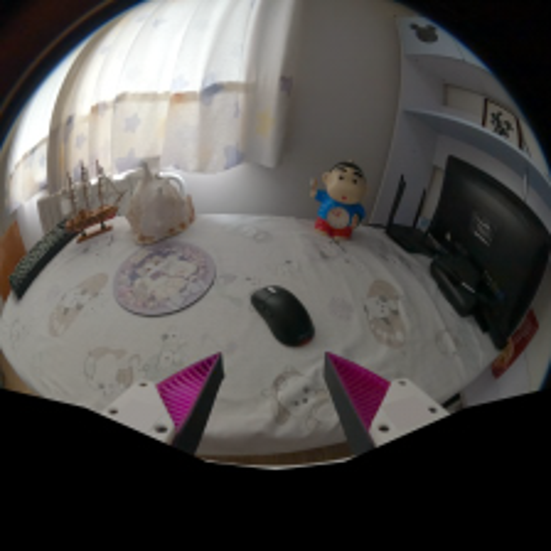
**Question:** Measure the width of the black computer mouse from the image. Tell me briefly.
**Answer:** Looks like 2.4 inches.

**Question:** The round patterned plate @ (163, 279) is how far from the white teapot-like jug @ (156, 202)? Tell me briefly.
**Answer:** About 7.4 inches apart.

**Question:** From the camera's point of view, which is nearer: the cartoon figurine or the round patterned plate? Tell me briefly.
**Answer:** the round patterned plate

